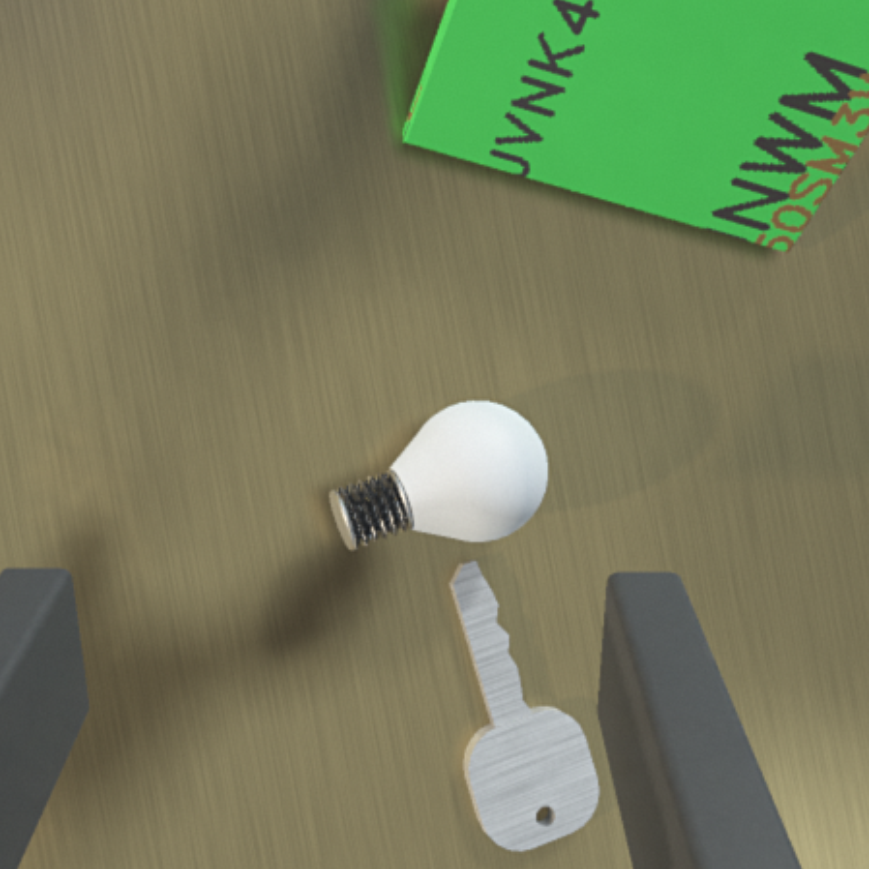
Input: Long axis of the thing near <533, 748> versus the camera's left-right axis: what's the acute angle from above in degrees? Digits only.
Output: 73
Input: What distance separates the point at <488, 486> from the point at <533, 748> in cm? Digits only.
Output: 5.8
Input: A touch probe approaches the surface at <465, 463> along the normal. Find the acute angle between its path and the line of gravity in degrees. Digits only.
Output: 27
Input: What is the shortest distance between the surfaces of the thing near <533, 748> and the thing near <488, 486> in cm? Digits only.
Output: 0.7
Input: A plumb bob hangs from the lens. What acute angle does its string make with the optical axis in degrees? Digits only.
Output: 15
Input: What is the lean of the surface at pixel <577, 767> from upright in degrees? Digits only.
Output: 90
